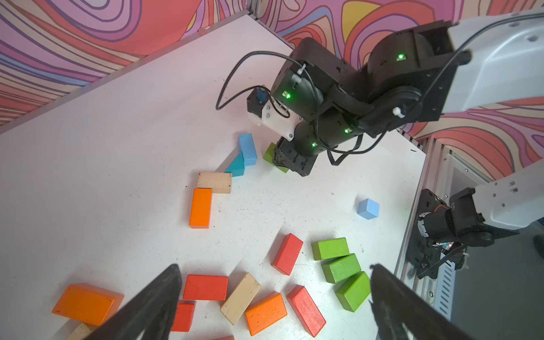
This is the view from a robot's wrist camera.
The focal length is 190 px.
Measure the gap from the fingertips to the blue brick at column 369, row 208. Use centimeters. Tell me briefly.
Close to 36.8 cm.
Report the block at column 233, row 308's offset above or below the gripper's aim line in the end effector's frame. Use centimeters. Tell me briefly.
20.6 cm down relative to the gripper axis.
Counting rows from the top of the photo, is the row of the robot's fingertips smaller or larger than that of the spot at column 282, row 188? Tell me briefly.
The row number is larger for the robot's fingertips.
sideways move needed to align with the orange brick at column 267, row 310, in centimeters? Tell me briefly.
Close to 0.9 cm to the left.
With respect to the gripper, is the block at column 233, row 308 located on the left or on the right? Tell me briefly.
Hmm, left.
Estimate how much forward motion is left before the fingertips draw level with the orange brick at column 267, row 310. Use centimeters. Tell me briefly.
Something like 9.9 cm.
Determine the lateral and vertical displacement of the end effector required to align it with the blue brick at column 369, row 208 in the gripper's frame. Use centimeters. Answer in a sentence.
Go 20.3 cm to the right and 16.6 cm down.
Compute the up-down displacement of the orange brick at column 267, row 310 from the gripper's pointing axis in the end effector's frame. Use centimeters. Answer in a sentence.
Shift 21.8 cm down to line up.
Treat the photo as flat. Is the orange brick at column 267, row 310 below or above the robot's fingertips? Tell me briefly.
In the photo, the orange brick at column 267, row 310 is below the robot's fingertips.
